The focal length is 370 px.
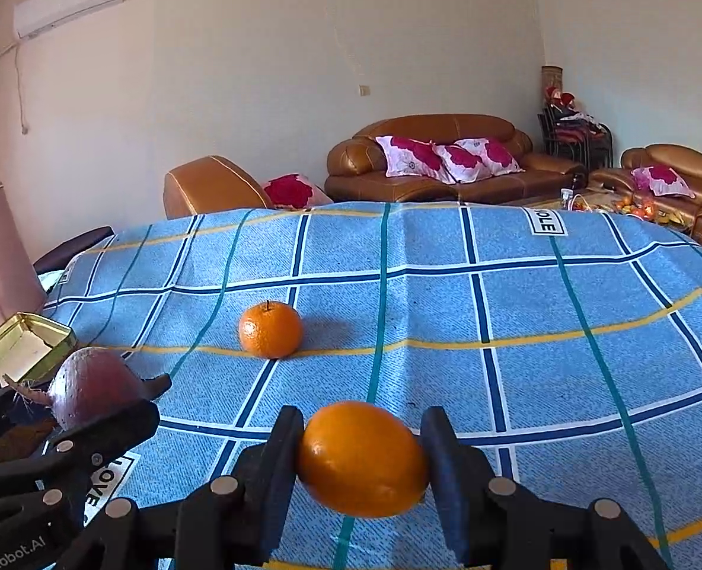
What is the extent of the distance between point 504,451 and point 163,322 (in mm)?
310

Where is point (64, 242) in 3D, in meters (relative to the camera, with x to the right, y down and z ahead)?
(-1.910, -0.341, 1.876)

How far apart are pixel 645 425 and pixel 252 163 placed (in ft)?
8.737

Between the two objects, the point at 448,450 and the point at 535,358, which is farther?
the point at 535,358

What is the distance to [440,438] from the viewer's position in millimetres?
92

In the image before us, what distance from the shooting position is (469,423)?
186 millimetres

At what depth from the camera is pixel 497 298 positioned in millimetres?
266

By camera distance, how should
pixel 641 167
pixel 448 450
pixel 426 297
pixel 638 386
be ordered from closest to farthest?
1. pixel 448 450
2. pixel 638 386
3. pixel 426 297
4. pixel 641 167

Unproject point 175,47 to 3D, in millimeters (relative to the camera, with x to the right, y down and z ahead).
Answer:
(-1182, -1644, 1873)

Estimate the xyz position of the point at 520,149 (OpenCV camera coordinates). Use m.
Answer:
(1.555, -1.299, 2.977)

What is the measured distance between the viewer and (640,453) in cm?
13.5

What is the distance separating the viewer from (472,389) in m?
0.208

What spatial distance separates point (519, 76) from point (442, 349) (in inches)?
166.29

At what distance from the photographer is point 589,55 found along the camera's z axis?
2.788 meters

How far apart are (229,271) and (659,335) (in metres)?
0.381

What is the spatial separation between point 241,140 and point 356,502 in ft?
8.703

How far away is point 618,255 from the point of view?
0.267m

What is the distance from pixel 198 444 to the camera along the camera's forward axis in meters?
0.194

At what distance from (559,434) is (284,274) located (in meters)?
0.258

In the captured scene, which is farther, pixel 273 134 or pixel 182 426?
pixel 273 134

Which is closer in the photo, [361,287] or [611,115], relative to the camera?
[361,287]

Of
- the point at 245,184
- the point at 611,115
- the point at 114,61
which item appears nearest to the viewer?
the point at 245,184

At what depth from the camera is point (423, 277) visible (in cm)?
29.9
